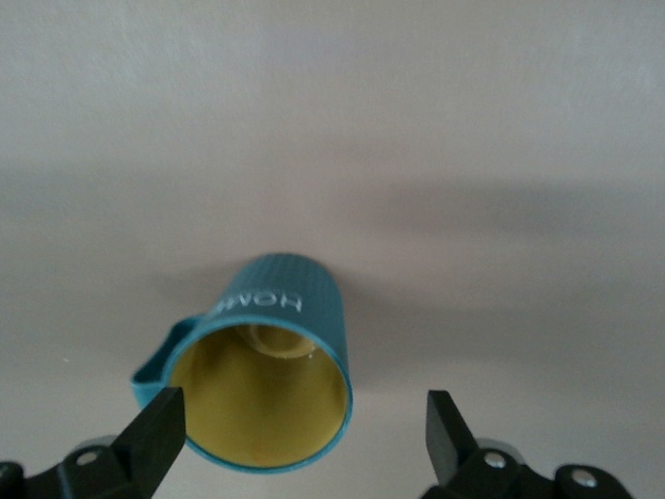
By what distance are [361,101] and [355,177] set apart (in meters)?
0.04

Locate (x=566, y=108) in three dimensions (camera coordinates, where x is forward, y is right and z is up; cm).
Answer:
(22.9, 13.2, 8.0)

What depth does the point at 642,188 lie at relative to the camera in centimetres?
24.1

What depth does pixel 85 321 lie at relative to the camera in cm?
28.0

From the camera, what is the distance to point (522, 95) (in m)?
0.23

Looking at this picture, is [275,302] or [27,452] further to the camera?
[27,452]

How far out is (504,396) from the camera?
287mm

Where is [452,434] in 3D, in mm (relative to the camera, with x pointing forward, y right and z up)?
(117, 34, -53)

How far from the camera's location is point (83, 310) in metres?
0.28

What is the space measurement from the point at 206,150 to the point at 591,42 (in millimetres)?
222

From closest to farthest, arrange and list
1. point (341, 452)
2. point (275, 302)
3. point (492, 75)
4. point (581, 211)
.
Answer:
point (275, 302) → point (492, 75) → point (581, 211) → point (341, 452)

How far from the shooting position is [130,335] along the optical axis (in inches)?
11.11

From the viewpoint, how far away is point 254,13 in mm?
220

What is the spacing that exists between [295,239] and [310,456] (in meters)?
0.12

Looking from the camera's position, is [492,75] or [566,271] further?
[566,271]

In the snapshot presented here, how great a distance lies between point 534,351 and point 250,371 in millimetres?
188

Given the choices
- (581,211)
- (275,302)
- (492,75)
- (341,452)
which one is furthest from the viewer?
(341,452)

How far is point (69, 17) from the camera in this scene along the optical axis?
0.22 meters

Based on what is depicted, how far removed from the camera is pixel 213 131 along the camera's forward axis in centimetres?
23.9

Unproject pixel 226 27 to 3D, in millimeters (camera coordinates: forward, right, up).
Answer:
(223, -58, 121)

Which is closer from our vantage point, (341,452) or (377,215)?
(377,215)

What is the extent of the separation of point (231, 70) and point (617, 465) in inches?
14.99

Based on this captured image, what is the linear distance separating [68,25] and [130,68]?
3.8cm
